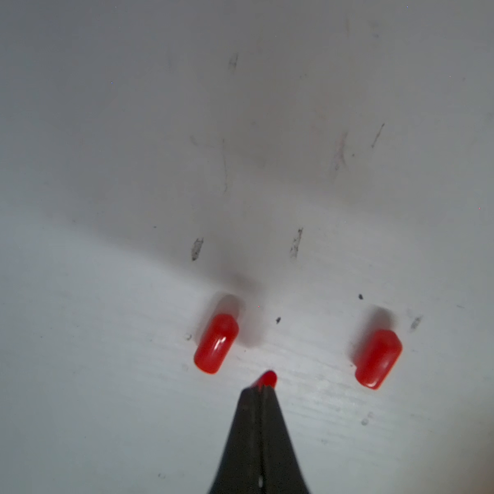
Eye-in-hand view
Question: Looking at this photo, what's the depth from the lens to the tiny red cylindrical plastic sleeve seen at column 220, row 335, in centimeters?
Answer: Approximately 11.2 centimeters.

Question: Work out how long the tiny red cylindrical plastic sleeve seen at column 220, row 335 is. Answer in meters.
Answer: I make the tiny red cylindrical plastic sleeve seen at column 220, row 335 about 0.025 meters.

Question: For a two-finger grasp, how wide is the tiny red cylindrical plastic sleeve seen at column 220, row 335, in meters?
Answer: Around 0.012 meters across.

